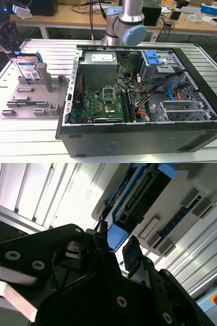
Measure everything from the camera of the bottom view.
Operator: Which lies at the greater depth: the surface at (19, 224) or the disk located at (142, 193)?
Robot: The surface at (19, 224)
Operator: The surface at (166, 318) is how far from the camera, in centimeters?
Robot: 6.6 cm
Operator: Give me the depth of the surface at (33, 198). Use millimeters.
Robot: 282 mm
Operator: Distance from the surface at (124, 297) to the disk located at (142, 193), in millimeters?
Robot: 103 mm
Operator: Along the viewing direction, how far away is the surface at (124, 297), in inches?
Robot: 2.6 in
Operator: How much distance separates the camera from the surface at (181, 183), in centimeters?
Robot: 26.3 cm
